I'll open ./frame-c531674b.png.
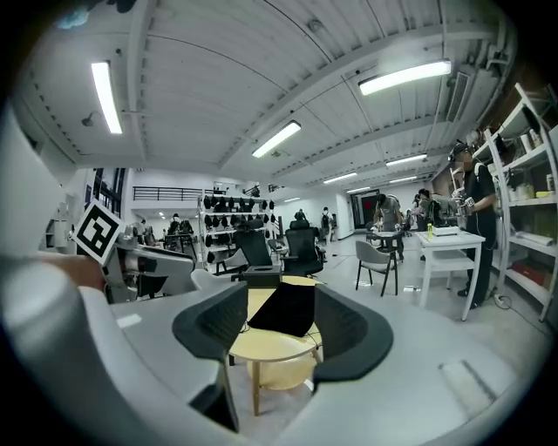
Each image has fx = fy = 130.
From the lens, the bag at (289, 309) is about 1.5 feet away.
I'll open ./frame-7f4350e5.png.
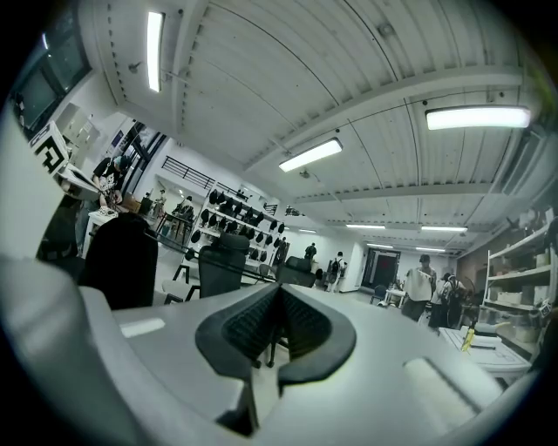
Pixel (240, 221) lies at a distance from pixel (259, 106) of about 7.2 feet.
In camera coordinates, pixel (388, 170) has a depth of 5.9 feet.
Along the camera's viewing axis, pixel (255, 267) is 10.4 feet out.
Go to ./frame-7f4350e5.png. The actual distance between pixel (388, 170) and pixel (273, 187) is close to 9.4 feet.
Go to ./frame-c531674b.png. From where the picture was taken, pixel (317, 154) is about 10.6 feet away.
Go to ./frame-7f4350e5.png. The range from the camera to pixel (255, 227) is 9.8 feet.
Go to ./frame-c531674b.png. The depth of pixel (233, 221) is 9.6 feet.
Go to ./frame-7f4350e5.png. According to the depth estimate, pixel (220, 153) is 9.6 feet from the camera.
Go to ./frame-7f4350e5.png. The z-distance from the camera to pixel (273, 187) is 12.4 feet.
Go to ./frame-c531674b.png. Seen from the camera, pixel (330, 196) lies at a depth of 14.9 feet.
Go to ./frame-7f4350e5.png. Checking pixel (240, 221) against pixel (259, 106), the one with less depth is pixel (259, 106).
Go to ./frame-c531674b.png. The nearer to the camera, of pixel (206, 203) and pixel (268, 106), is pixel (268, 106).
